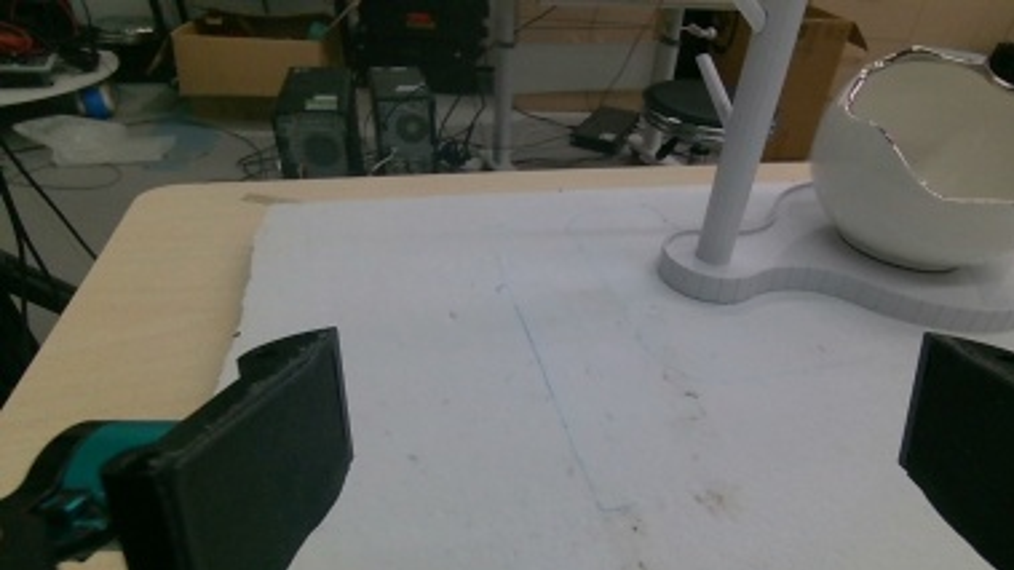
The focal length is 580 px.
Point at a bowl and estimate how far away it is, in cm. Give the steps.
Location: (951, 161)
Edge pixels: (883, 261), (997, 76)
Size in the image = √((997 - 883)² + (261 - 76)²) = 217 px
Actual size ≈ 13.1 cm
Depth = focal length · actual size / size in the image = 580 · 13.1 / 217 = 35.0 cm
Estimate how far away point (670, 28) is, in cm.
225.7
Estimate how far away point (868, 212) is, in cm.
32.1
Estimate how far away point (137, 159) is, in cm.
191.3
